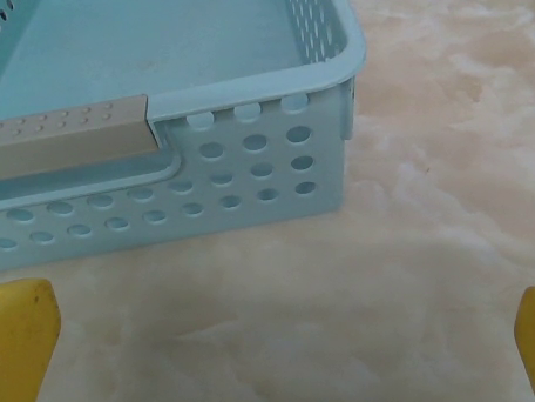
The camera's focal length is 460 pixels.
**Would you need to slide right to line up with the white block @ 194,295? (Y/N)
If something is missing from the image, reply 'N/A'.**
N/A

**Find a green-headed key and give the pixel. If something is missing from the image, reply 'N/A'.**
N/A

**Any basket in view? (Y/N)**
Y.

